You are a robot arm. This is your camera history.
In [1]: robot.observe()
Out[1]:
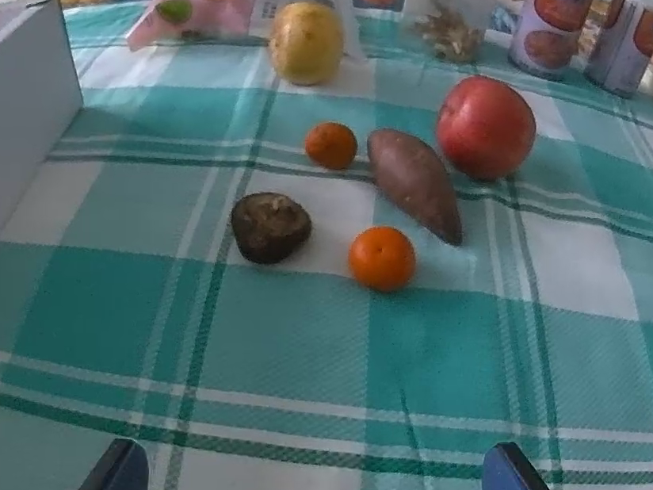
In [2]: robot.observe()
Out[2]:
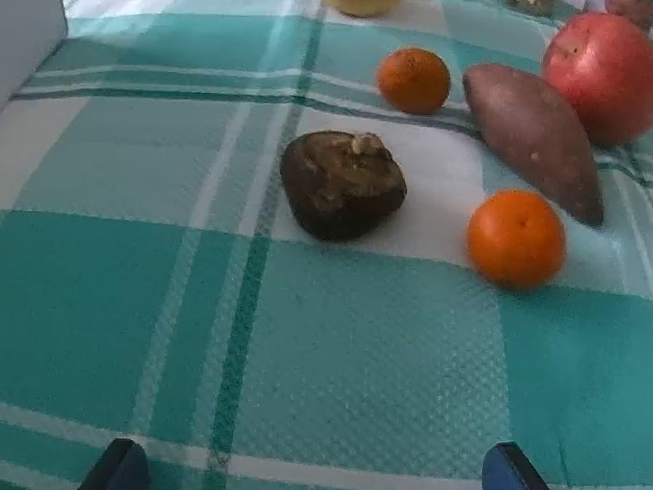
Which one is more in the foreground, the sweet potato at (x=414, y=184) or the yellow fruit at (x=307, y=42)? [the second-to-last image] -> The sweet potato
